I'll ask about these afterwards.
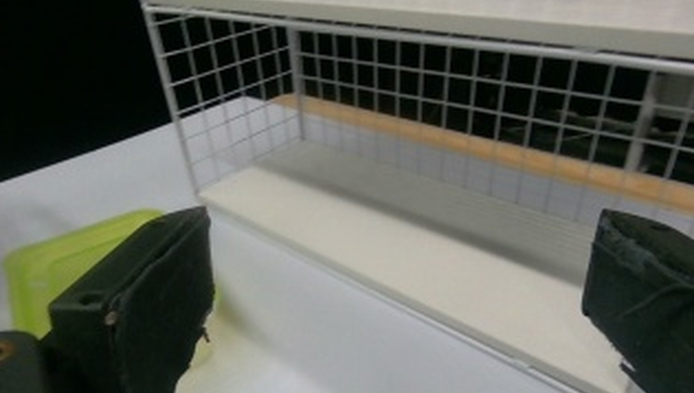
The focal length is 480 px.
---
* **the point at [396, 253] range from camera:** 37.2 centimetres.
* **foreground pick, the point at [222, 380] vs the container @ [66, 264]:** The point at [222, 380].
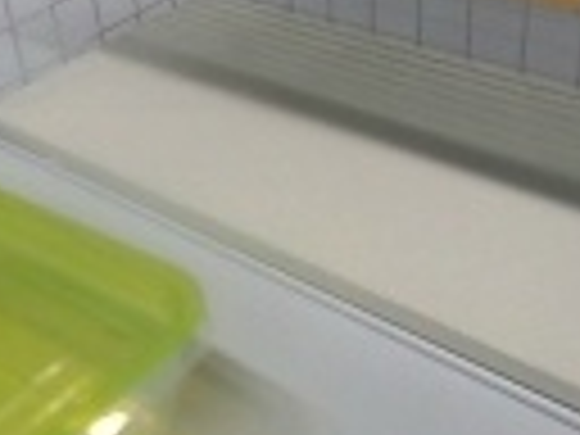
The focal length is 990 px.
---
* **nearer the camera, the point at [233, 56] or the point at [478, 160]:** The point at [478, 160].
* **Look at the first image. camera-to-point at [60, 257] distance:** 38.5 centimetres.
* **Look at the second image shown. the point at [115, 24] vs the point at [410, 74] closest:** The point at [410, 74].
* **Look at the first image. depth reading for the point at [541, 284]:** 33.2 centimetres.
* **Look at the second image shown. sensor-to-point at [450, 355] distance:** 31.4 centimetres.
